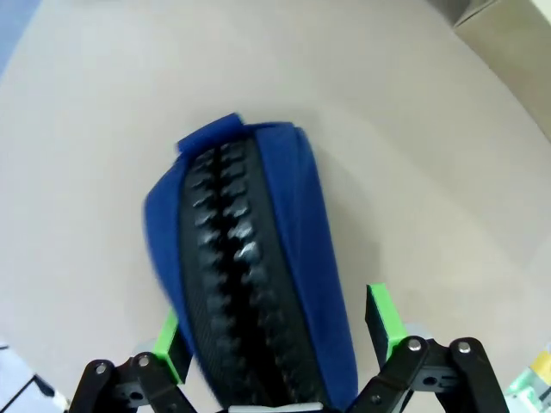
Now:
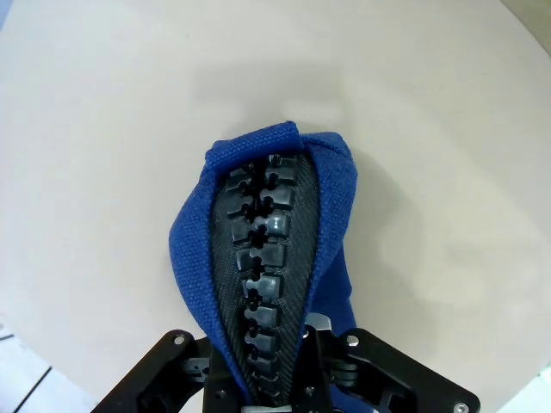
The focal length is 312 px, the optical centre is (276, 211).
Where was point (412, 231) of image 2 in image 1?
[369, 238]
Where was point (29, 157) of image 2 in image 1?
[31, 156]
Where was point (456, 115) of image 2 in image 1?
[408, 134]
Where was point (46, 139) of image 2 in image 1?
[48, 141]
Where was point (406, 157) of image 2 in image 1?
[362, 171]
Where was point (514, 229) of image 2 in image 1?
[469, 239]
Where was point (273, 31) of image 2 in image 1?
[251, 60]
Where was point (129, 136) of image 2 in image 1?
[124, 143]
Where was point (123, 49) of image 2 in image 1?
[125, 68]
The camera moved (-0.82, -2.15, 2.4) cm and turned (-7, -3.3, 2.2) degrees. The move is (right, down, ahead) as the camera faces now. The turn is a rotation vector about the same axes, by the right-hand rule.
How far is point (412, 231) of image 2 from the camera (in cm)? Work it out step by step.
Same point in image 1: (369, 238)
Lens distortion: too large to triangulate
Depth ≈ 17.8 cm
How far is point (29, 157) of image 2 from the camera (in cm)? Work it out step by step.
Same point in image 1: (31, 156)
Lens distortion: too large to triangulate
Depth ≈ 17.5 cm
